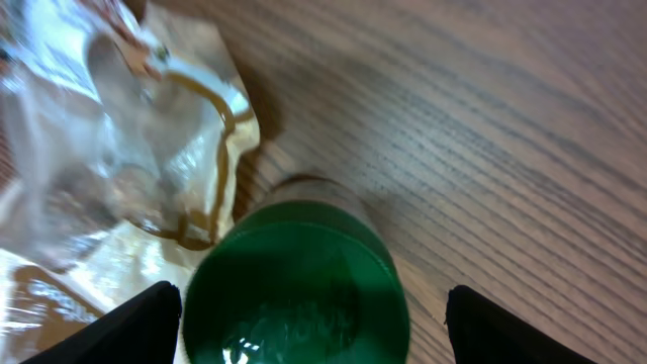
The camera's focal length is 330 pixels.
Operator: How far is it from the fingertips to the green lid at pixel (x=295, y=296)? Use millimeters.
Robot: Roughly 11 millimeters
